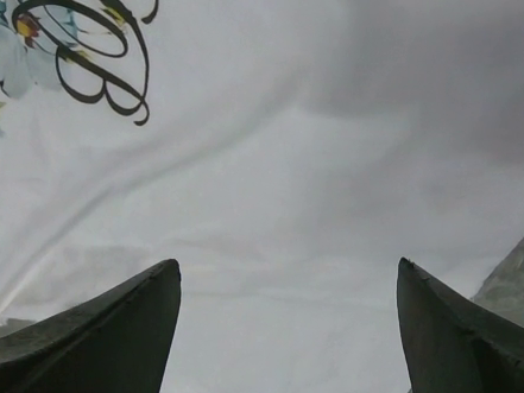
- Need the left-right offset of the white cloth at (368, 97) wrt the fingertips. [centimeters] Round it. Positive means right.
= +3
